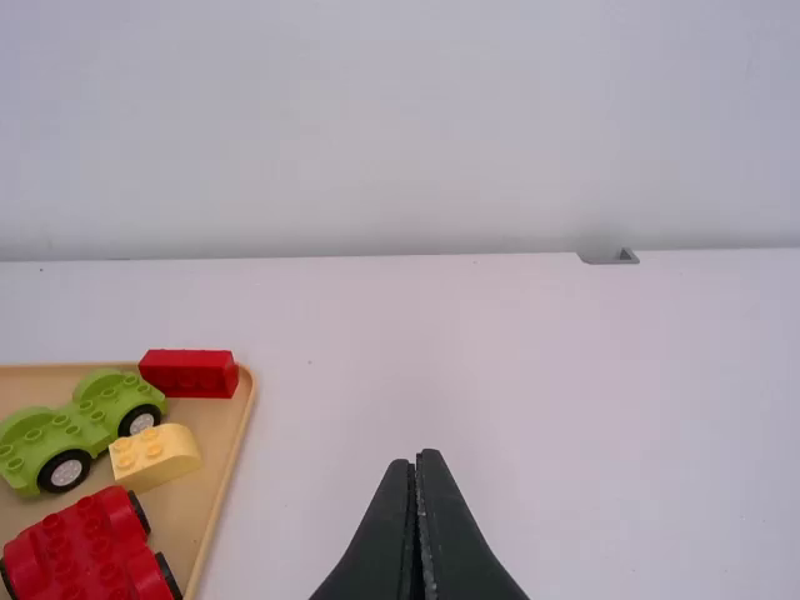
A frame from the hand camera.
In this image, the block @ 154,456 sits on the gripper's left.
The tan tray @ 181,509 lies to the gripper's left.
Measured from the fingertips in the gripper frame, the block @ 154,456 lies 16 centimetres left, 14 centimetres down and 16 centimetres forward.
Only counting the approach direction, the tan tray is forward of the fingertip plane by 13 centimetres.
